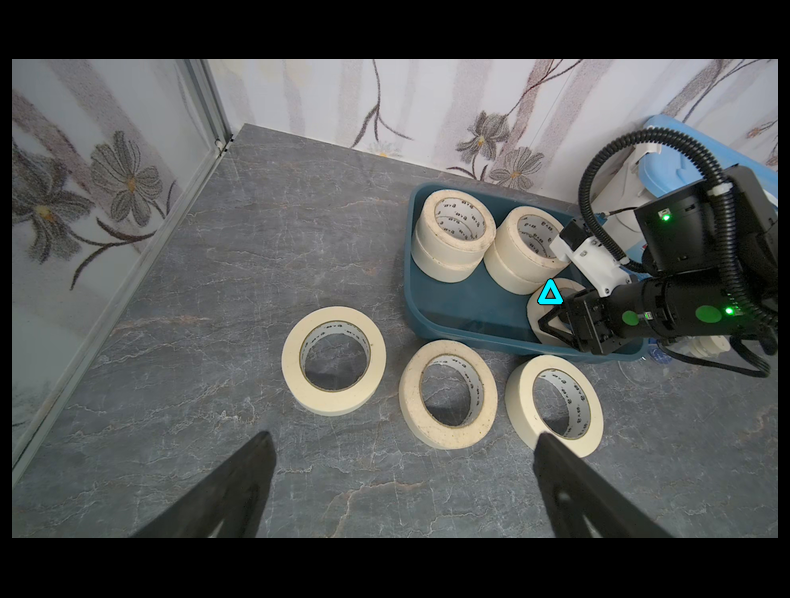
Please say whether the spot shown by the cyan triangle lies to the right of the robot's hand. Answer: yes
